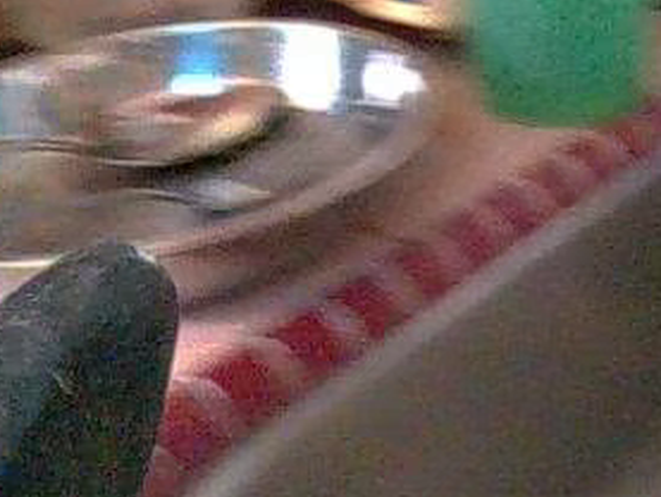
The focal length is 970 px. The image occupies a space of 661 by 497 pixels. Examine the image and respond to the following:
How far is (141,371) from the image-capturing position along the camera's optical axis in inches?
3.57

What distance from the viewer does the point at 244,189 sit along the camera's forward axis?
12.08 inches

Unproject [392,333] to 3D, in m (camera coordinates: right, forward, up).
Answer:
(0.017, 0.253, -0.022)

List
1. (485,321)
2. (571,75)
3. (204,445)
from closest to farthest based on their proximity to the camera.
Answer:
1. (204,445)
2. (485,321)
3. (571,75)

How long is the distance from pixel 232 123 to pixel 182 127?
0.016 m

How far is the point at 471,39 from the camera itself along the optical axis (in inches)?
13.22

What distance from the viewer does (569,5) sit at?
0.976 ft

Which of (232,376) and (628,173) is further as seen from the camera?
(628,173)

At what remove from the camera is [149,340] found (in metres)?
0.093

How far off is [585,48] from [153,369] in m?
0.245

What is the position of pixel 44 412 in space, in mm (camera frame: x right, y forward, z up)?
(-20, 72, -12)

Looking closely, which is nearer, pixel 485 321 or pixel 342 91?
pixel 485 321

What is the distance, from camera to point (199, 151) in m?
0.320

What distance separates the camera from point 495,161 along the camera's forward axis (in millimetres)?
303

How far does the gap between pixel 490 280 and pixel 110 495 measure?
7.99 inches

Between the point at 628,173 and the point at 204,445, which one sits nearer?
the point at 204,445

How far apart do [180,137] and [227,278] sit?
8.4cm

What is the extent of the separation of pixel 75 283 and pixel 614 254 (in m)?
0.254

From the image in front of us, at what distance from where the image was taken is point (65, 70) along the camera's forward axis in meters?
0.327

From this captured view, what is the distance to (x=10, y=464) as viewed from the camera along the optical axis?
0.067m

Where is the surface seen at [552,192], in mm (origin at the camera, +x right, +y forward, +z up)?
(69, 293, 17)

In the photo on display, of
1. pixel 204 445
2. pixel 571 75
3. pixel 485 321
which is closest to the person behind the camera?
pixel 204 445

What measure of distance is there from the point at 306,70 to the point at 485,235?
3.67 inches
